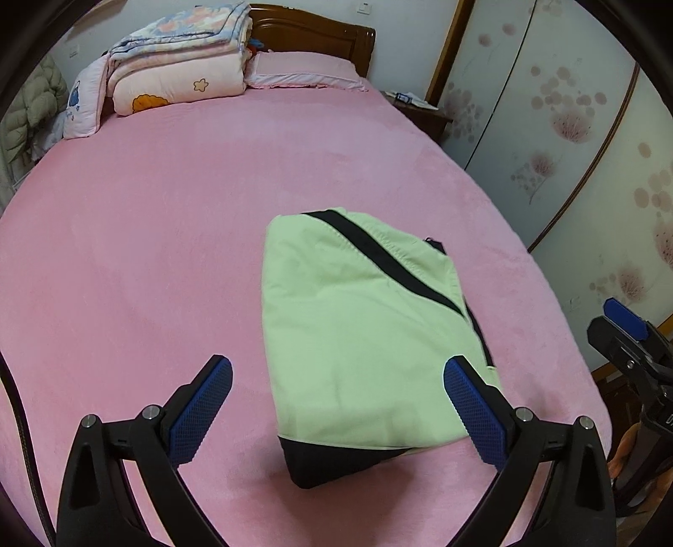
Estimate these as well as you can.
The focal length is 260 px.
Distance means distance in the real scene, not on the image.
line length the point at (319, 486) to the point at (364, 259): 10.6 inches
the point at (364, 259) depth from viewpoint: 12.9 inches
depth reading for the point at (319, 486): 7.9 inches
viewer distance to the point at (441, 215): 19.8 inches
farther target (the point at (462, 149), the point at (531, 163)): the point at (462, 149)
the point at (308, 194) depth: 18.2 inches
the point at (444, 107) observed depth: 56.8 inches
